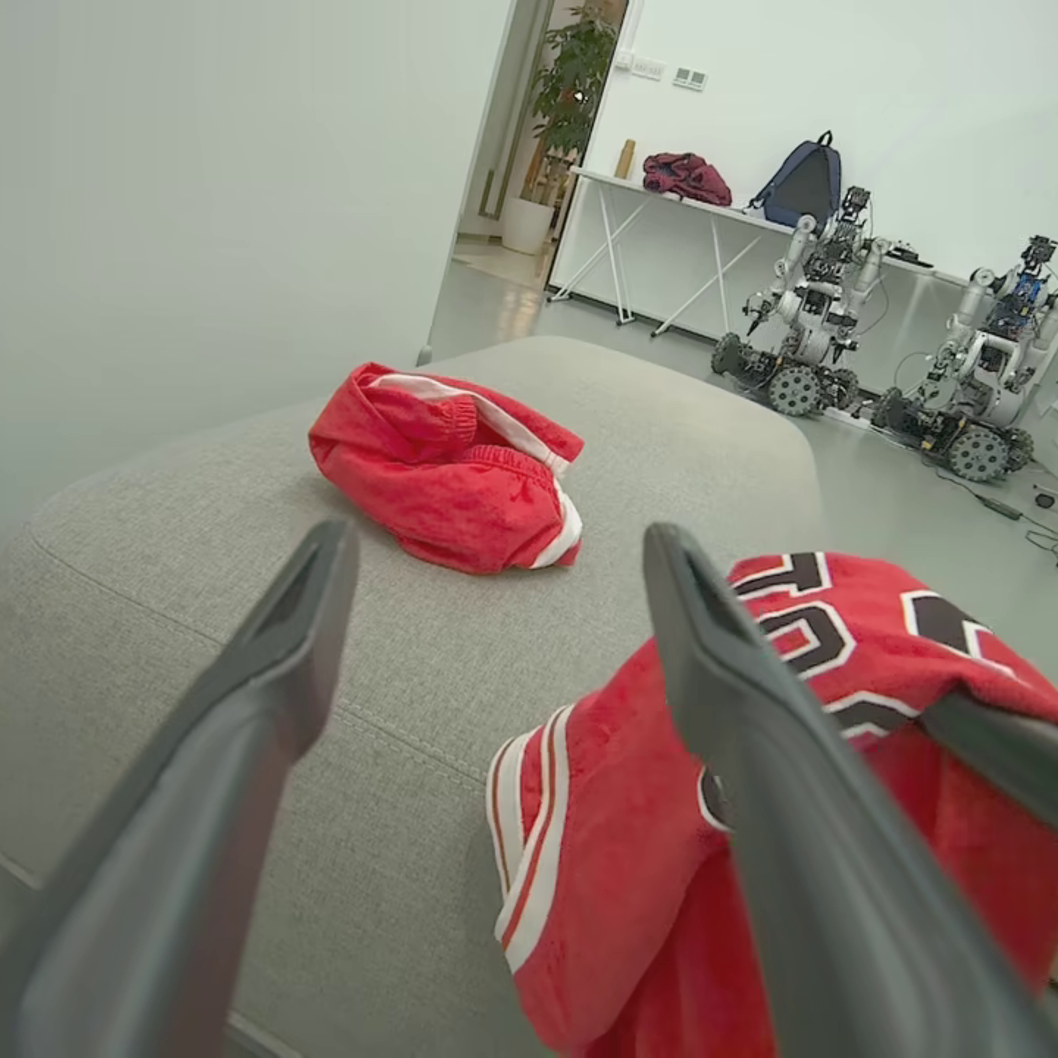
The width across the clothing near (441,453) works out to 11.9 cm.
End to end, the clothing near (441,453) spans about 18.3 cm.
